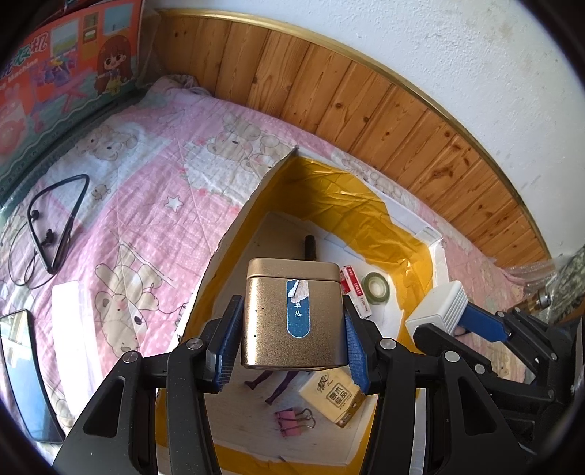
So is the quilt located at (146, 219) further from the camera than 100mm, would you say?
Yes
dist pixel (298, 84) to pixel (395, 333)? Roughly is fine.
About 479mm
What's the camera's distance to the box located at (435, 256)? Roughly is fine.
About 242mm
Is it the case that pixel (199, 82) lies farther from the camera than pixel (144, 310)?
Yes
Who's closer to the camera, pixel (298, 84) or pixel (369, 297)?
Pixel (369, 297)
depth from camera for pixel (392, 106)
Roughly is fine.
About 363mm
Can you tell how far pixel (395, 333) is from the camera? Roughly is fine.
About 253mm
